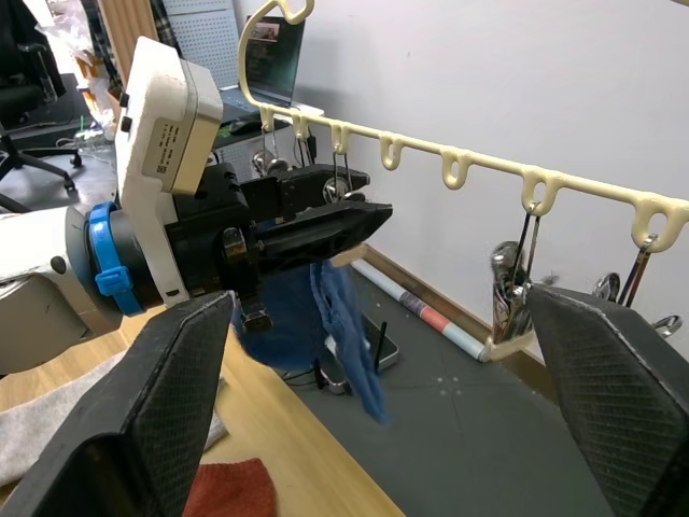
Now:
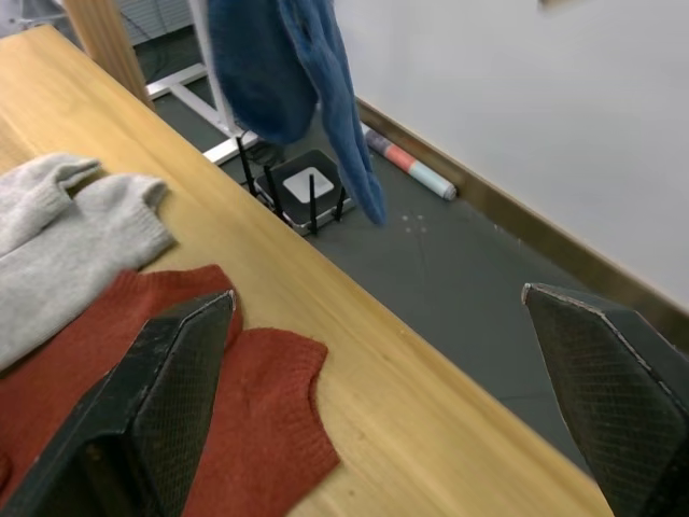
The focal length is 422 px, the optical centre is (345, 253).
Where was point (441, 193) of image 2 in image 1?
[476, 355]
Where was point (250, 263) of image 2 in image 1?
[286, 457]
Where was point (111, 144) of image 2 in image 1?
hidden
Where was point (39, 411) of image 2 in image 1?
out of view
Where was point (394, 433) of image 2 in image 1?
out of view
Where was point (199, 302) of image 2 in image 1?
on the gripper
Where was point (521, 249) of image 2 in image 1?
[562, 416]
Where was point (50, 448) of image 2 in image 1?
on the gripper
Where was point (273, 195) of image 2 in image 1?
hidden
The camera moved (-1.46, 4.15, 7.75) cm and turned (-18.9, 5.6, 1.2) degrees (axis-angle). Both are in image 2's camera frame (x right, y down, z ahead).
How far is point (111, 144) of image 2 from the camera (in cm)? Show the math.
Match in image 1: hidden, so can't triangulate
Estimated depth ≈ 36.3 cm
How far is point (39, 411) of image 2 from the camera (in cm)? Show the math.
Match in image 1: out of view, so can't triangulate
Estimated depth ≈ 21.8 cm
